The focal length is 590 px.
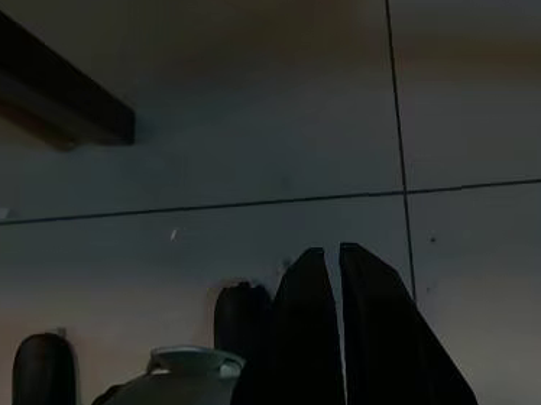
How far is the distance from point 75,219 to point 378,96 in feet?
1.266

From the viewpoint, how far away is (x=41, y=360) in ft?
2.148

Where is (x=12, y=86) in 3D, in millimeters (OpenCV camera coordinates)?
(-210, -95, 475)

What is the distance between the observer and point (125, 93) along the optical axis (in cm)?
70.7

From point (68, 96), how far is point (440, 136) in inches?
15.89

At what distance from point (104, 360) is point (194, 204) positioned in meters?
0.208

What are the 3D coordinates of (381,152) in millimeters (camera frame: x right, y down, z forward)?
(128, -58, 672)

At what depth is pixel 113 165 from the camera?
27.49 inches

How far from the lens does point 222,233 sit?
0.679 meters

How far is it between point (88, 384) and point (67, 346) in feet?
0.165

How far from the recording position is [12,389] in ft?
2.147

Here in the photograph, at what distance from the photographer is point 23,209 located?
0.703 meters

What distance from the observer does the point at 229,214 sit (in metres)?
0.680

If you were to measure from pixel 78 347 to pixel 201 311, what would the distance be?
151 millimetres

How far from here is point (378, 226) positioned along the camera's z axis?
0.663m

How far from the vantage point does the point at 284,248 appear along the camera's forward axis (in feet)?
2.201

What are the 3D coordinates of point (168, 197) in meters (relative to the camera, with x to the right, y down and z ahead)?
(-0.120, -0.006, 0.688)
